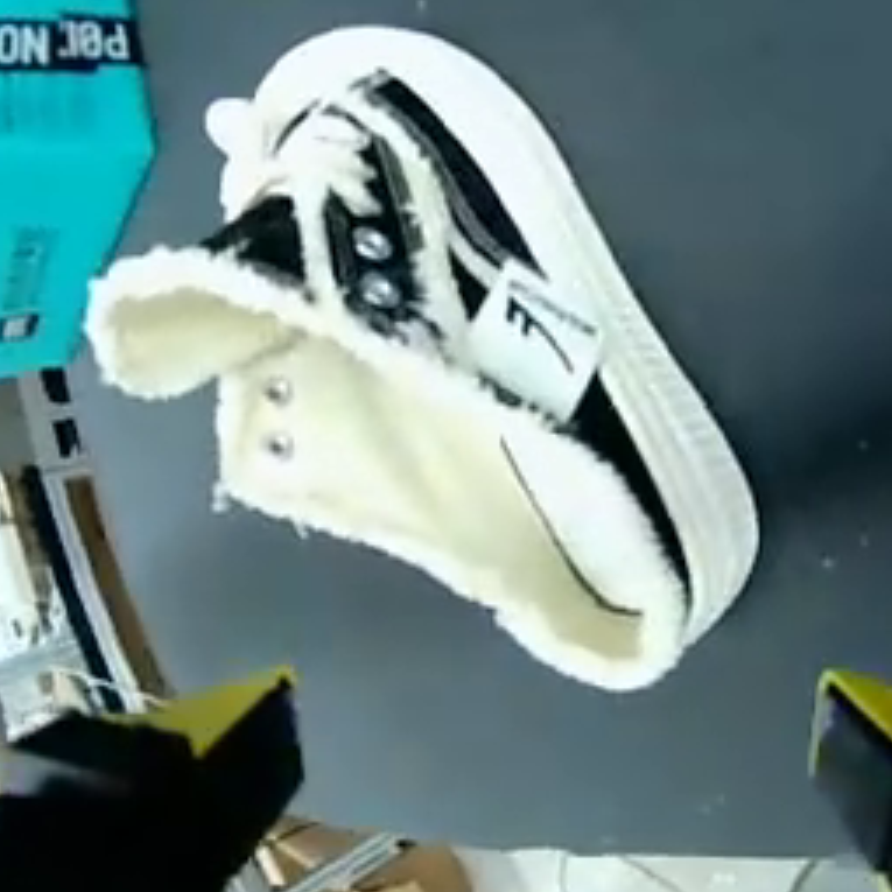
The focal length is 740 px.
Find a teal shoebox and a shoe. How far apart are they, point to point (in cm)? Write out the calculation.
Teal shoebox: at (40, 159), depth ≈ 38.0 cm
Shoe: at (432, 355), depth ≈ 17.2 cm
Difference in the image plane ≈ 34.3 cm
Depth difference = 38.0 - 17.2 = 20.8 cm
Total distance = sqrt(difference in the image plane^2 + depth difference^2) = sqrt(34.3^2 + 20.8^2) = 40.1 cm
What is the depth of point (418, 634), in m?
0.341
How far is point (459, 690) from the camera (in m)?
0.330
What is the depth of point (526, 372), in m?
0.190
